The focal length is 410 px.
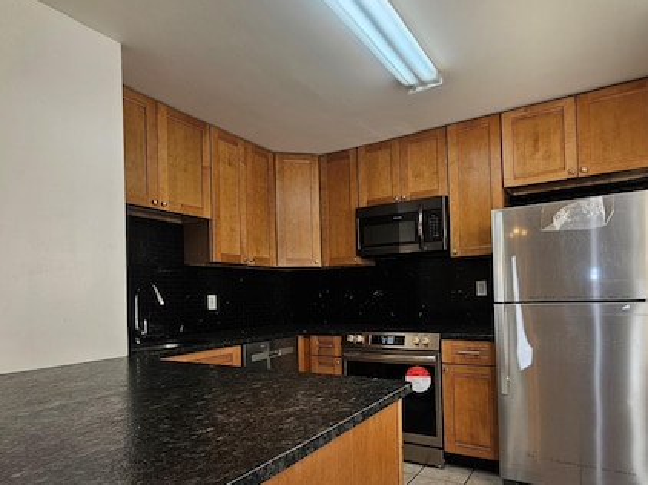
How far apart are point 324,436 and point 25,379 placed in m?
1.20

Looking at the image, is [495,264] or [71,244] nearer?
[71,244]

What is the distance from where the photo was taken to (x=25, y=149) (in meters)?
1.65

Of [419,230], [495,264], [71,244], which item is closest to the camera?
[71,244]

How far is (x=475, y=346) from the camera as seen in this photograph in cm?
249

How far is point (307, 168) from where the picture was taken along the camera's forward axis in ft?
11.6

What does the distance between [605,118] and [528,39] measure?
0.86 meters

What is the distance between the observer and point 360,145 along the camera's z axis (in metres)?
3.37

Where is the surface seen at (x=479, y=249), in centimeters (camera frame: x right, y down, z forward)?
(108, 6, 279)

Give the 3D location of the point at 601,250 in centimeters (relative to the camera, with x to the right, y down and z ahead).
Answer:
(142, 5, 204)

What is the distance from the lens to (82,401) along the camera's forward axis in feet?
3.55

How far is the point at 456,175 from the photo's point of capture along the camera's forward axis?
9.64 ft

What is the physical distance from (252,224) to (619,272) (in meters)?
2.36

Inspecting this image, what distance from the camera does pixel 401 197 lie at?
316cm

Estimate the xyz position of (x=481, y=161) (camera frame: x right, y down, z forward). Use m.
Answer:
(1.08, -0.53, 2.84)

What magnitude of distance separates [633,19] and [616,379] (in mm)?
1647

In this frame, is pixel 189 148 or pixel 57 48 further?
pixel 189 148

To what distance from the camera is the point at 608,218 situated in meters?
2.04

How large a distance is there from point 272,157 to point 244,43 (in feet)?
4.91

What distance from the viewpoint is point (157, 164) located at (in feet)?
8.16

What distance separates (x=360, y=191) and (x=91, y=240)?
6.69ft

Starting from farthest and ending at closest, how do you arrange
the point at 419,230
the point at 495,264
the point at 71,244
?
the point at 419,230, the point at 495,264, the point at 71,244

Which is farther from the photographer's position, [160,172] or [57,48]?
[160,172]
